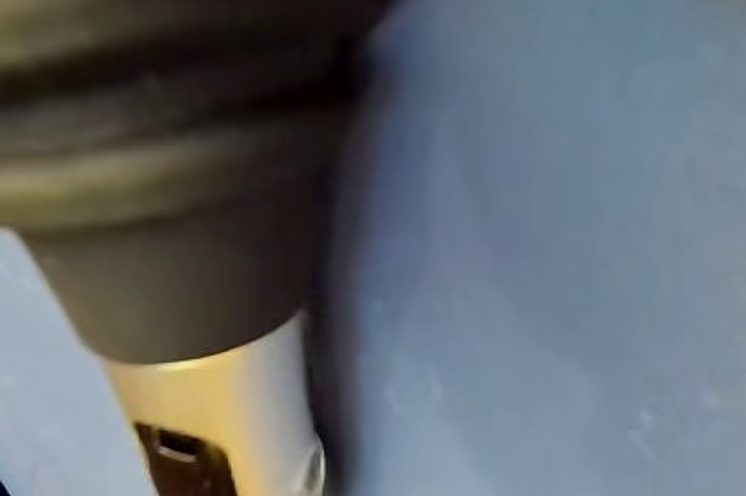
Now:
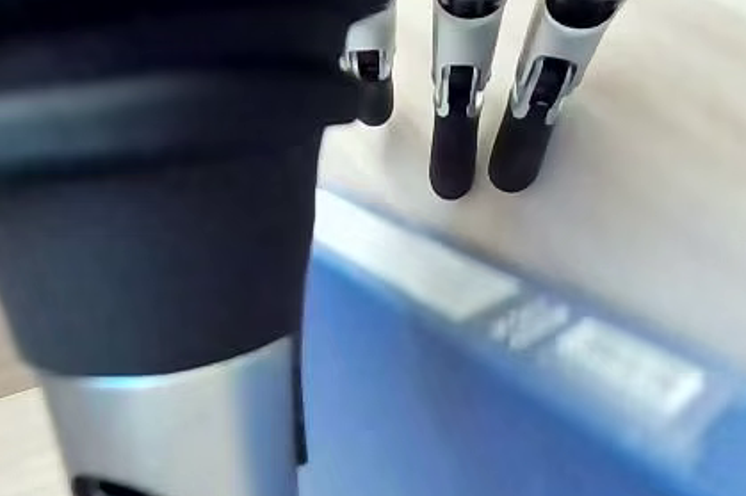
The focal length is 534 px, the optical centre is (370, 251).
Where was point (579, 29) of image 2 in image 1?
moved
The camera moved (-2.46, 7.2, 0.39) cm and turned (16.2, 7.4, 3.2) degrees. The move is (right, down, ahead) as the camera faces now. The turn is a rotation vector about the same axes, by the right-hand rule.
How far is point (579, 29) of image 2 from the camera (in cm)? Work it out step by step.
In image 1: it moved, so can't triangulate
Depth ≈ 12.7 cm
